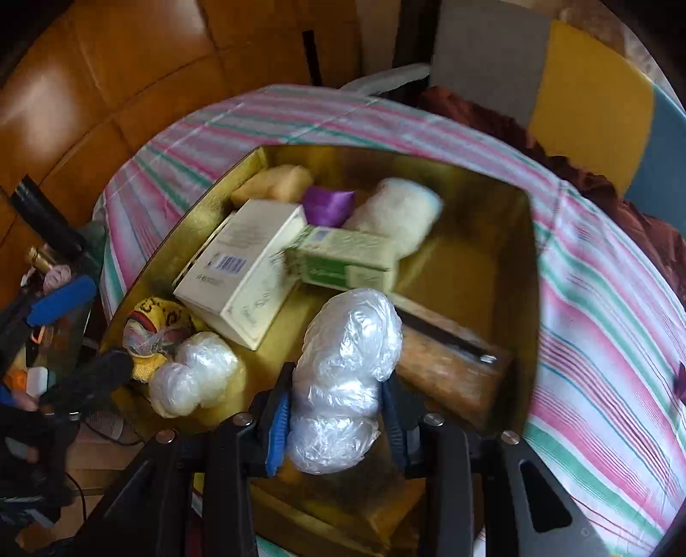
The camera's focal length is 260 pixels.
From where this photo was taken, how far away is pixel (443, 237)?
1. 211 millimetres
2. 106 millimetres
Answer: 1
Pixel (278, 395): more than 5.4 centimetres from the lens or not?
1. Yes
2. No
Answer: 1
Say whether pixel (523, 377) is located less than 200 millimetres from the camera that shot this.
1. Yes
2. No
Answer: 1
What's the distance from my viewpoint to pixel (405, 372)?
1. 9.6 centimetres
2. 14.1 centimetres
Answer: 2
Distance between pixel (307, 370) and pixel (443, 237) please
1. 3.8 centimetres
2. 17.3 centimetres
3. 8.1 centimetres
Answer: 2
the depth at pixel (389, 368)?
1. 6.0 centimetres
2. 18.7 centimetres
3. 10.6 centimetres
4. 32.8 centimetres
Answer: 3
